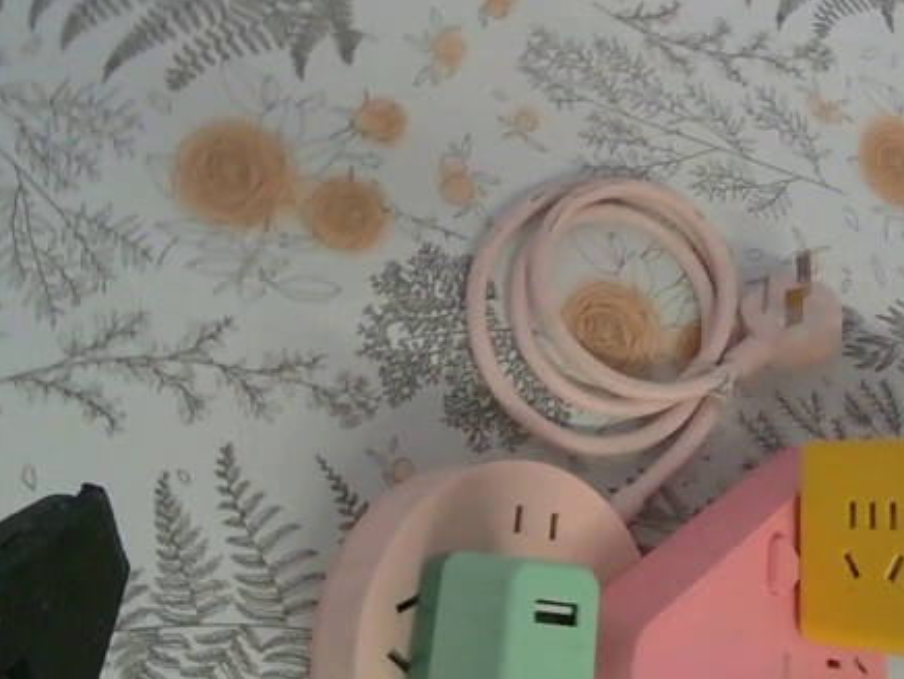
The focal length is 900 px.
**If the pink power strip @ (x=702, y=648) were shoved to the left across the picture, would it head toward the edge or the middle?
1. the edge
2. the middle**
2. the middle

**Which way should the gripper drift, left or right, to bump into the pink power strip @ (x=702, y=648)?
1. right
2. left**
1. right

